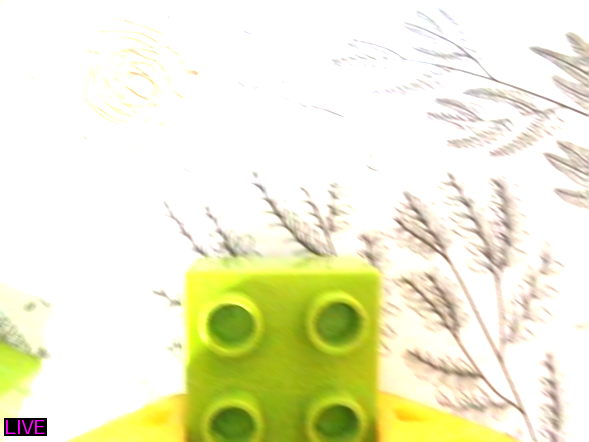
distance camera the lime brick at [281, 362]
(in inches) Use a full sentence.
The lime brick at [281, 362] is at a depth of 3.0 inches.
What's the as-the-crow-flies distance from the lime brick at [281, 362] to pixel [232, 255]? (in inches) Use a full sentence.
The 3D distance between the lime brick at [281, 362] and pixel [232, 255] comes to 1.1 inches.
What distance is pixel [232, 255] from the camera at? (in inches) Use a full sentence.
The distance between the lens and pixel [232, 255] is 3.8 inches.
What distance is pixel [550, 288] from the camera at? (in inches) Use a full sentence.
The depth of pixel [550, 288] is 4.1 inches.
